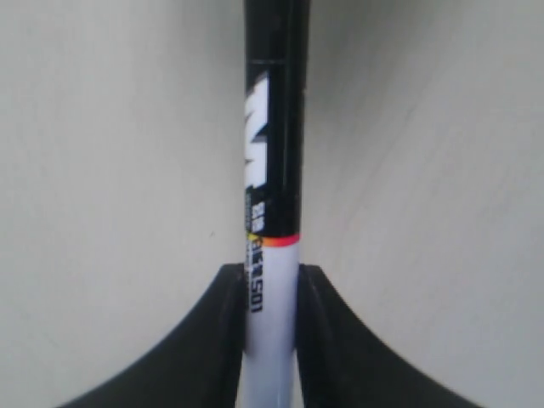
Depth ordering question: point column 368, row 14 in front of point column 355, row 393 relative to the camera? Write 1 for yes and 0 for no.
0
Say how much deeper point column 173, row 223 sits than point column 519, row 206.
3.8 cm
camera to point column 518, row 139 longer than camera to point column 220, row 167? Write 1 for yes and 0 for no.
0
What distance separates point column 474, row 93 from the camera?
12.9 cm
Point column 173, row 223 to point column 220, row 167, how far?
4.0 cm
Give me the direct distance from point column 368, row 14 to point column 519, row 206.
8.5 cm
